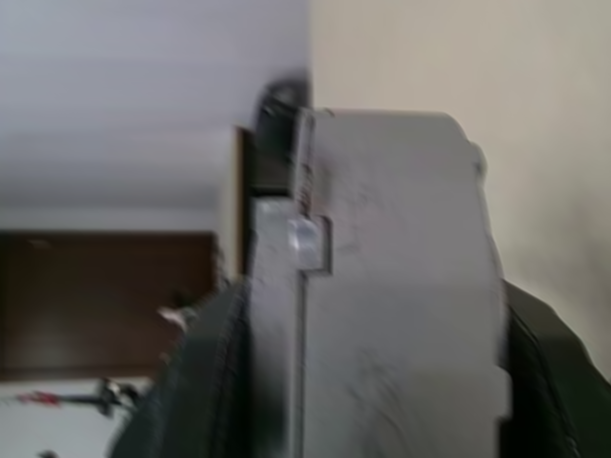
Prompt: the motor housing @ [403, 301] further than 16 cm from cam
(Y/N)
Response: N

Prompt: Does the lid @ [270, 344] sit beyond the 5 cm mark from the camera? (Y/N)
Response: Y

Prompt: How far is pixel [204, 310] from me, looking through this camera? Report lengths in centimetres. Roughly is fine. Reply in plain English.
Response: 8 cm, roughly.

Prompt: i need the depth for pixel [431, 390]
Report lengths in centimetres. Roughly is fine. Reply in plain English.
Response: 7 cm from the camera.

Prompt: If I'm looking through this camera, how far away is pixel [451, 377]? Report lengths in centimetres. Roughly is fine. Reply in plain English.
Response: Looks like 7 cm.

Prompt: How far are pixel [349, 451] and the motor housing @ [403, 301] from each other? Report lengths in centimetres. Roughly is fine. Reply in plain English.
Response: Best guess: 2 cm.

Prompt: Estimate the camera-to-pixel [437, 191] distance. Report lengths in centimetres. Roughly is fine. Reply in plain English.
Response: 8 cm.

